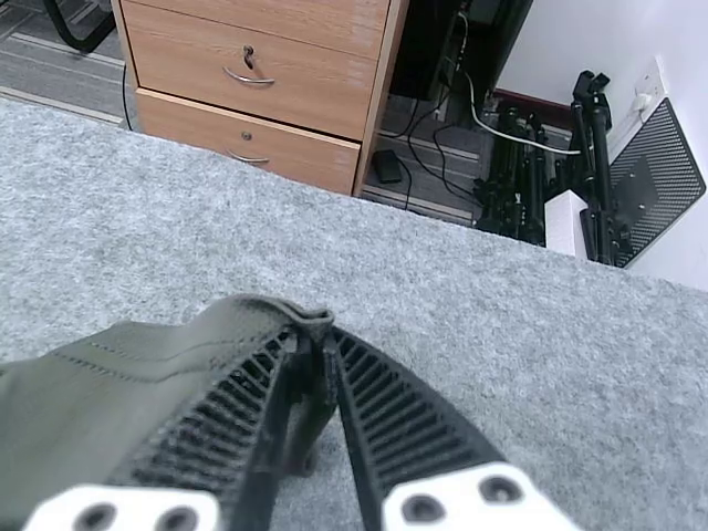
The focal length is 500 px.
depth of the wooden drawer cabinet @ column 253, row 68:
86.7 centimeters
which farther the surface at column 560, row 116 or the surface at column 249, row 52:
the surface at column 560, row 116
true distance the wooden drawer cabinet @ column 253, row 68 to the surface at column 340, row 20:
18.0 centimeters
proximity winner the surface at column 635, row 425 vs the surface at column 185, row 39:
the surface at column 635, row 425
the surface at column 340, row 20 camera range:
77.3 centimeters
